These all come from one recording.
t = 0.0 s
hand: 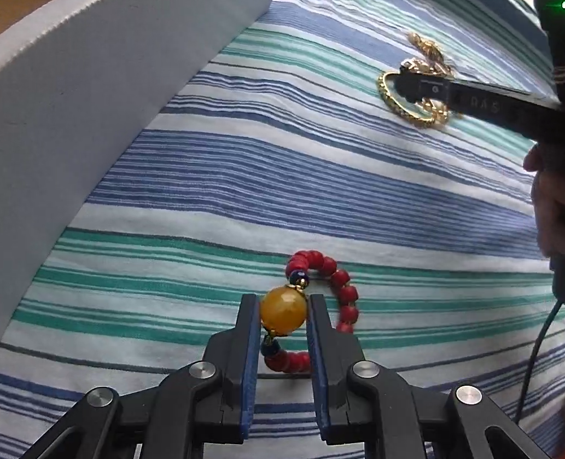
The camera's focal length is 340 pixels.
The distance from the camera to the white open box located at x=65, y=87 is 9.8 centimeters.
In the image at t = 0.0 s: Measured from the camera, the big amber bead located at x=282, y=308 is 12.1 centimeters away.
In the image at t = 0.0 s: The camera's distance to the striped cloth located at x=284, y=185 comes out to 19.6 centimeters.
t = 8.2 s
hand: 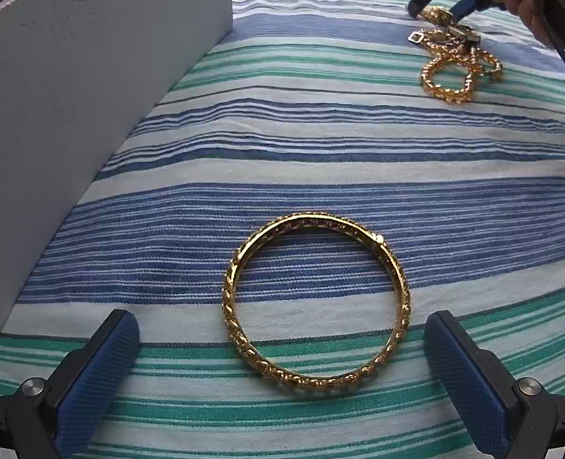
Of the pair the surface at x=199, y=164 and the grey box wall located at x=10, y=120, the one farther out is the surface at x=199, y=164.
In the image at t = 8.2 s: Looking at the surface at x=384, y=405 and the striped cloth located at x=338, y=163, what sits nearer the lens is the surface at x=384, y=405.
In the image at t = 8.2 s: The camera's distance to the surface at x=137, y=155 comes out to 15.9 centimeters.
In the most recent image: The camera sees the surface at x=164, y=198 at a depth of 14.3 centimeters.
